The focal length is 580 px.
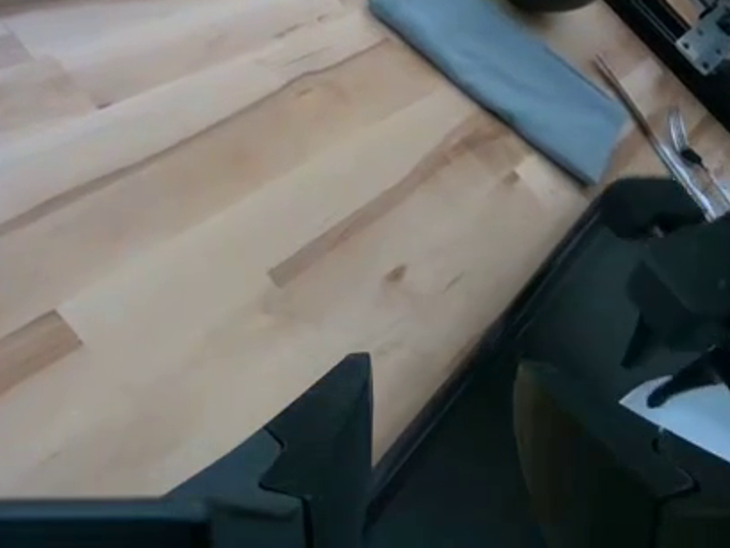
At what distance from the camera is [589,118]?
1.673ft

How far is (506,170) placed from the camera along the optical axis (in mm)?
451

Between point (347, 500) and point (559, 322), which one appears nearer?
point (347, 500)

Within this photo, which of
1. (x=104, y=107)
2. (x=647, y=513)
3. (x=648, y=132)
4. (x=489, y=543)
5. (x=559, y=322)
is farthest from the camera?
(x=648, y=132)

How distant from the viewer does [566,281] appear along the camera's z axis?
42.0 cm

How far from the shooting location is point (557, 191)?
1.524ft

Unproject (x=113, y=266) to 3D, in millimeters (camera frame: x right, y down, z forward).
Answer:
(-129, -4, 302)

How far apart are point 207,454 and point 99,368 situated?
0.07m

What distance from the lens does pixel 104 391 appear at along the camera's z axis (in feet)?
0.90

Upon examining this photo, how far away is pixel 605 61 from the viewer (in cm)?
58.7

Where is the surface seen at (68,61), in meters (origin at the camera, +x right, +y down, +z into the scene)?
(-0.172, -0.124, 0.344)

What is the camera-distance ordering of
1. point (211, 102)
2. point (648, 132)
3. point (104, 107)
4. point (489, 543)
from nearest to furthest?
1. point (489, 543)
2. point (104, 107)
3. point (211, 102)
4. point (648, 132)

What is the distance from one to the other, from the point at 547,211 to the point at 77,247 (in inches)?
12.88

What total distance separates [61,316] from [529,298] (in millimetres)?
274

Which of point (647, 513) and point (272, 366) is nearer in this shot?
point (647, 513)

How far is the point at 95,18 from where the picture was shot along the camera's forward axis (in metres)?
0.36

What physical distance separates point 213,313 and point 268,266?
0.04 meters

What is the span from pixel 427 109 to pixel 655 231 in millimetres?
195

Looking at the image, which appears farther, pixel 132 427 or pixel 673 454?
pixel 132 427

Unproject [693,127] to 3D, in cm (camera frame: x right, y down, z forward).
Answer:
(35.1, -15.6, 59.9)

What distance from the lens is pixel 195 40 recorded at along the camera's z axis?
0.39 metres

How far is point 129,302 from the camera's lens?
0.974 feet

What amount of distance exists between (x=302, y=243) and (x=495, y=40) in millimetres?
292
